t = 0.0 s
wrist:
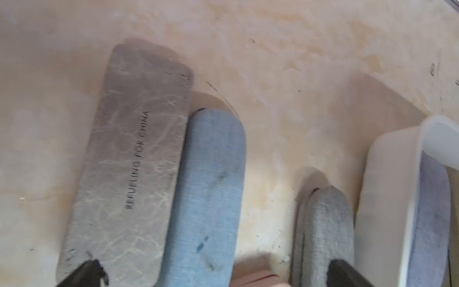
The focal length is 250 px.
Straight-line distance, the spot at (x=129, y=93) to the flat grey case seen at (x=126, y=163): forty-seven millimetres.
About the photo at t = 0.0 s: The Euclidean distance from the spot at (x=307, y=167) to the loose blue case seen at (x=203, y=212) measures one hundred forty-six millimetres.
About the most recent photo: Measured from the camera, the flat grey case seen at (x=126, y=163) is one hundred seventy millimetres away.
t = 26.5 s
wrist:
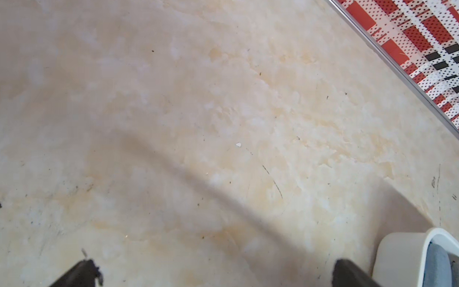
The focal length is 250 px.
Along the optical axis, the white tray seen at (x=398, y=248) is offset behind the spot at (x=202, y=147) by eighty-three millimetres.
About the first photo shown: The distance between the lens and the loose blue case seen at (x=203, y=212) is one hundred ninety-two millimetres.
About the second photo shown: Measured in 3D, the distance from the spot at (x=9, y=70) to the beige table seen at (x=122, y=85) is ninety-three millimetres.
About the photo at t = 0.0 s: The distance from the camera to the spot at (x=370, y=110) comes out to three hundred forty-seven millimetres.
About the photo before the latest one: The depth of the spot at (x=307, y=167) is two hundred eighty-eight millimetres.
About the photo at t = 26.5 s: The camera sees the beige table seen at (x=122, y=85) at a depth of two hundred forty-three millimetres.
